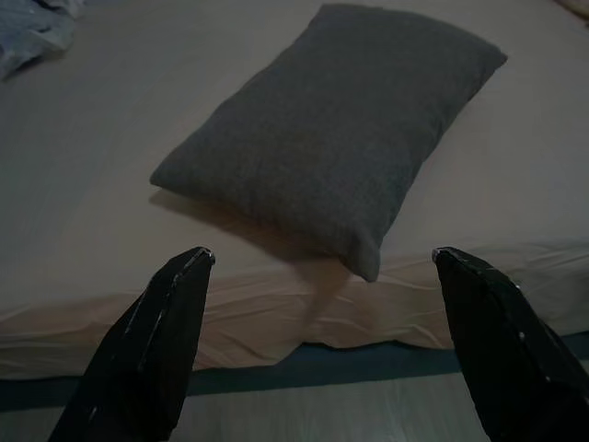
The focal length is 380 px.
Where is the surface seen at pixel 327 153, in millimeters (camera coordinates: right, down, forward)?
(26, -59, 343)

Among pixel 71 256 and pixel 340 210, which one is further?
pixel 71 256

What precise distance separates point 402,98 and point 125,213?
14.20 inches

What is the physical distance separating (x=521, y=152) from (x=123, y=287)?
0.534m

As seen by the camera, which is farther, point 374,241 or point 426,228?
point 426,228

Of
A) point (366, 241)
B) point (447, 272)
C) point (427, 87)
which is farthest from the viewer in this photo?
point (427, 87)

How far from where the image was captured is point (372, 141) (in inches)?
13.97

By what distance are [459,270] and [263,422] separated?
0.729 metres

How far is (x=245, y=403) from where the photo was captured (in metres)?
0.736

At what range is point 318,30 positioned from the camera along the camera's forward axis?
496 millimetres

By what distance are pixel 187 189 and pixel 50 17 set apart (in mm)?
771

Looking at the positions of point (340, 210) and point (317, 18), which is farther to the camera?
point (317, 18)

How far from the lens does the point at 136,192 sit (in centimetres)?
50.4

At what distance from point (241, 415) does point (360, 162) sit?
23.53 inches

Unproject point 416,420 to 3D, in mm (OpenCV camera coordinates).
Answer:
(218, 371, 695)

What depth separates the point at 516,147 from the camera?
520 millimetres

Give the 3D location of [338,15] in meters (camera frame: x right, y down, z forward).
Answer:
(0.056, -0.281, 0.524)

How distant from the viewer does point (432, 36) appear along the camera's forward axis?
0.473 m

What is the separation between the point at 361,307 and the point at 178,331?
1.268 ft

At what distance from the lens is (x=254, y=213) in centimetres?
38.1

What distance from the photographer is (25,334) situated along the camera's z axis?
44.3 centimetres

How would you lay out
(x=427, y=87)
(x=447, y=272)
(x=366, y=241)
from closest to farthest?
(x=447, y=272)
(x=366, y=241)
(x=427, y=87)

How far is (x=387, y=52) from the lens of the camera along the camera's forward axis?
1.457 ft
